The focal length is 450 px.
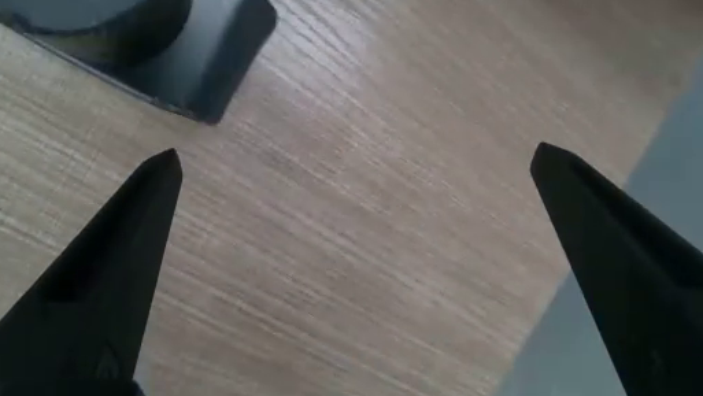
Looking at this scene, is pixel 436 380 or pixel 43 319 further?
pixel 436 380

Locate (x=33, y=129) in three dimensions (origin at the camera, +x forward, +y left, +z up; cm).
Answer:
(17.4, 13.1, 2.8)

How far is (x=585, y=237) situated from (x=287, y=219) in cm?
14.1

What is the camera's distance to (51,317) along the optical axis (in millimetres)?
67

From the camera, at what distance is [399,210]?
234 millimetres

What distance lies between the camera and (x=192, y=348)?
0.712ft

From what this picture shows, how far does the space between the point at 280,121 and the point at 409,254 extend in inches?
3.84

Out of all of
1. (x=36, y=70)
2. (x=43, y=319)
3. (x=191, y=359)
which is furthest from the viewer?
(x=191, y=359)

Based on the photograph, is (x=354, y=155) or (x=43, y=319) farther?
(x=354, y=155)

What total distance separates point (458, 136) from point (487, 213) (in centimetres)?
4.6

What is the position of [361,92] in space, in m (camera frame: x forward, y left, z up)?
(0.214, -0.004, 0.051)

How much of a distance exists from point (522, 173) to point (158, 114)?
0.625 ft

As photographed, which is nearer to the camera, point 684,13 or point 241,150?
point 241,150

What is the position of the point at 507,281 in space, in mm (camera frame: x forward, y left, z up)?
(261, -87, -47)

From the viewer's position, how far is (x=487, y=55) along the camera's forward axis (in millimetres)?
233

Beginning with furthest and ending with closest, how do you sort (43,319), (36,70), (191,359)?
1. (191,359)
2. (36,70)
3. (43,319)

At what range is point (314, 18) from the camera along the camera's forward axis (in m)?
0.20

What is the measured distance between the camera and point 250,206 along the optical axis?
0.21m

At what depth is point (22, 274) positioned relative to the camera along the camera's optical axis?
7.25 inches

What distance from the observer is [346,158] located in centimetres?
21.9

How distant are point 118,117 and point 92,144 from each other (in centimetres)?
1.6

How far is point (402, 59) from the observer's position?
218mm

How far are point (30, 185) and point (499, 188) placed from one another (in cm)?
22.6
